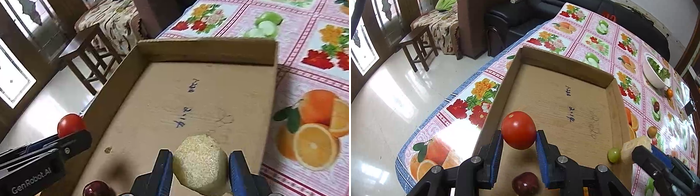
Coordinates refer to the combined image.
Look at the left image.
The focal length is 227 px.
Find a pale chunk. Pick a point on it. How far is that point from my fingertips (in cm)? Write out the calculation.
Where the fingertips would meet: pixel (201, 161), depth ≈ 12.9 cm
Pale chunk: pixel (199, 170), depth ≈ 11.6 cm
Ahead = object depth - fingertip depth = 11.6 - 12.9 = -1.3 cm
Right of the fingertips ≈ -0.1 cm
Down from the fingertips ≈ 0.1 cm
Straight-line distance = √(ahead² + right² + down²) = √((-1.3)² + (-0.1)² + 0.1²) = 1.3 cm
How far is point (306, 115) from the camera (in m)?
0.209
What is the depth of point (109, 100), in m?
0.288
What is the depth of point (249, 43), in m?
0.254
